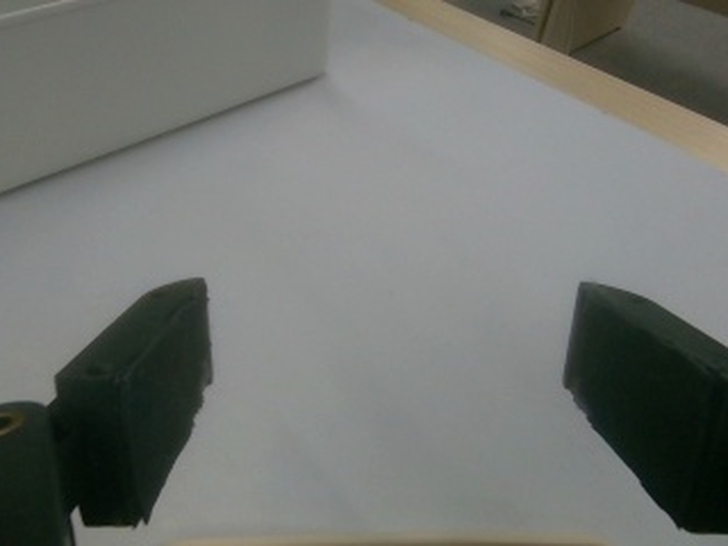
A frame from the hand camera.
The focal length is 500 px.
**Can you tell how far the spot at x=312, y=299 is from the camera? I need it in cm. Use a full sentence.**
Looking through the camera, the spot at x=312, y=299 is about 24.5 cm away.

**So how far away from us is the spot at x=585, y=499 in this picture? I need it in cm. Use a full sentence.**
The spot at x=585, y=499 appears at a camera distance of 18.9 cm.

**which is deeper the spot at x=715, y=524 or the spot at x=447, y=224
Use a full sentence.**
Between the spot at x=715, y=524 and the spot at x=447, y=224, the more distant from the lens is the spot at x=447, y=224.

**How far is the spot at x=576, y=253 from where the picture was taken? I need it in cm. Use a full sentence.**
Measured from the camera, the spot at x=576, y=253 is 27.0 cm away.

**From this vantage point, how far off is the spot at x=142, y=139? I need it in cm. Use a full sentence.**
Seen from the camera, the spot at x=142, y=139 lies at a depth of 31.8 cm.

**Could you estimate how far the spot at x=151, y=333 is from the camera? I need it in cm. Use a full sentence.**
Looking through the camera, the spot at x=151, y=333 is about 7.4 cm away.

